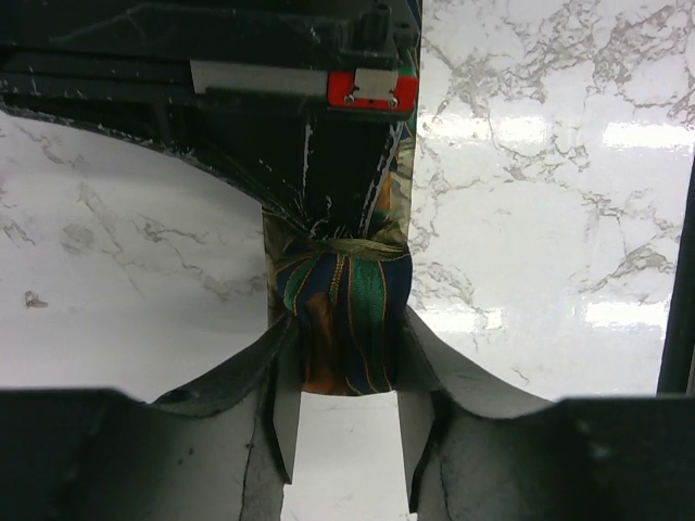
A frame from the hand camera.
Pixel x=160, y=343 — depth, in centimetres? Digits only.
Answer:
19
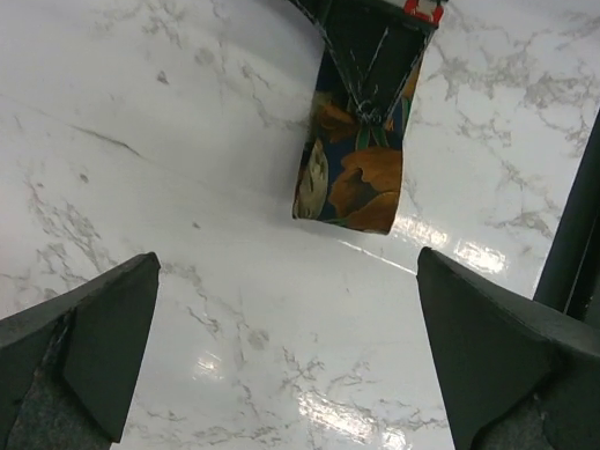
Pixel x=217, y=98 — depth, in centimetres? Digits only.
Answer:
31
